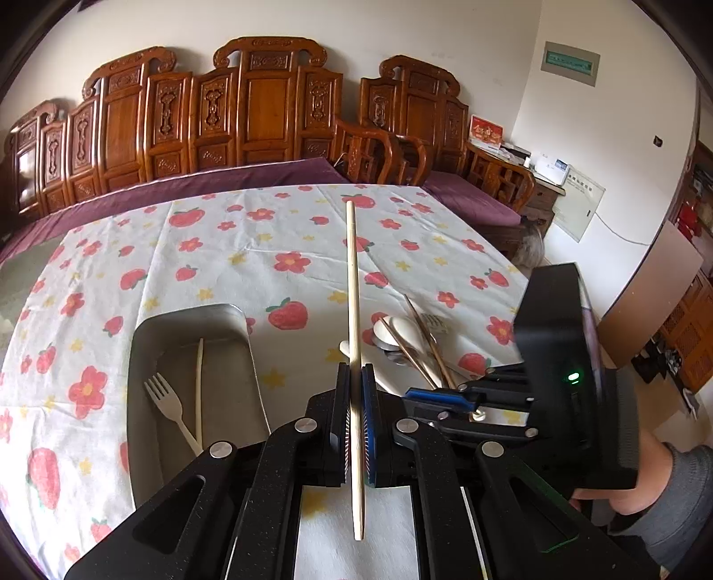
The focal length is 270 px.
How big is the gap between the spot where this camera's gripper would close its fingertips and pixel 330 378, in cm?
15.0

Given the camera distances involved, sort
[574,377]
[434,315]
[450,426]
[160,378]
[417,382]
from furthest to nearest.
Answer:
[434,315] → [417,382] → [160,378] → [450,426] → [574,377]

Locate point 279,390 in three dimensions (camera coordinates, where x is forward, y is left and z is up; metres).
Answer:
(0.252, 0.075, -0.085)

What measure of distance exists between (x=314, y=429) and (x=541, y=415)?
13.5 cm

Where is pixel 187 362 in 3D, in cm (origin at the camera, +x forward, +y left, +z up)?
(24.6, 17.9, -6.2)

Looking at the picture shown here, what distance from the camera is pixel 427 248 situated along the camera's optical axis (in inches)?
19.35

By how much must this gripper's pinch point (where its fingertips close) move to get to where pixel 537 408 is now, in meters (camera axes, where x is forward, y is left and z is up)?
(0.003, -0.112, -0.030)

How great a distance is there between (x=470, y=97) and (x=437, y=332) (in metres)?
1.717

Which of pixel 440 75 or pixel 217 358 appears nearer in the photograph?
pixel 217 358

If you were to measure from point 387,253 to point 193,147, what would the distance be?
3.460ft

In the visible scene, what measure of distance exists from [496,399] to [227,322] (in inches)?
10.04

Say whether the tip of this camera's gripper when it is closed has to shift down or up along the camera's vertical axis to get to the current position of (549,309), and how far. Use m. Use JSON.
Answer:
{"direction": "up", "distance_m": 0.033}

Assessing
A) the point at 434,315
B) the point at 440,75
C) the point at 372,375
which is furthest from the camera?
the point at 440,75

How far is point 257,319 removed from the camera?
0.311m

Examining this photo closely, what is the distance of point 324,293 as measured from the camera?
14.18 inches

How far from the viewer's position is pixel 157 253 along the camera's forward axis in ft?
1.194

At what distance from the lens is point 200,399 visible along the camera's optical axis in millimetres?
222

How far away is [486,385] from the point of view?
177 mm

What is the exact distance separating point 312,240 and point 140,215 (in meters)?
0.416

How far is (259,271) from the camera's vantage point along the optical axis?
14.61 inches

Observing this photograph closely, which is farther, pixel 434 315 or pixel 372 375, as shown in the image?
pixel 434 315

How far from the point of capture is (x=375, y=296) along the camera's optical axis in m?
0.373

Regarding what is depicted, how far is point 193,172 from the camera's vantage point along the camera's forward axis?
939mm

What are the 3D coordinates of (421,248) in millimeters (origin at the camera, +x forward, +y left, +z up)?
(488, -121, 102)

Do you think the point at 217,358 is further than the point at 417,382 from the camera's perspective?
No

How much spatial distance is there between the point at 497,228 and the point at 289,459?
1240 millimetres

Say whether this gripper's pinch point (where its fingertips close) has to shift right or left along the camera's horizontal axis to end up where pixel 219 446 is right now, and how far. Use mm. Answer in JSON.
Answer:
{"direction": "left", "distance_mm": 40}
